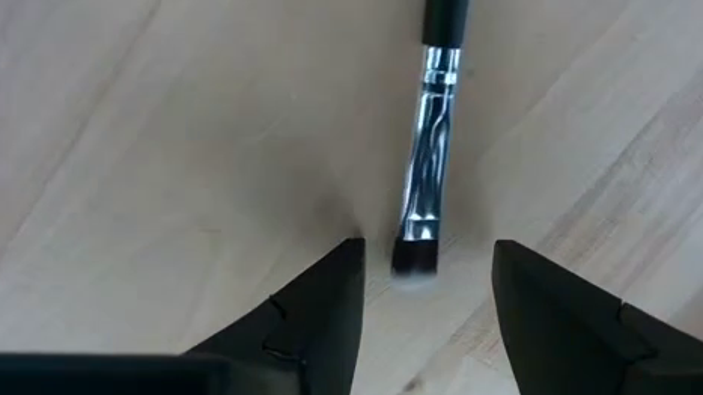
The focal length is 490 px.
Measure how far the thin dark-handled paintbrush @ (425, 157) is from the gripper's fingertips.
24 millimetres.
